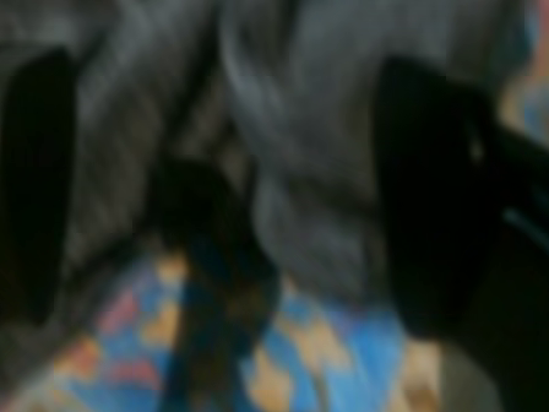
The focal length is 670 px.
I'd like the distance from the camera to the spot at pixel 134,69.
6.5 inches.

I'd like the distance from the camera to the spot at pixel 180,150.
7.1 inches.

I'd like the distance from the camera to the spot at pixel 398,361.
7.5 inches.

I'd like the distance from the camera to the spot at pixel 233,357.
7.4 inches.

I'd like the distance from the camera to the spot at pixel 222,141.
7.1 inches.

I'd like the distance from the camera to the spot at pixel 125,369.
7.2 inches.

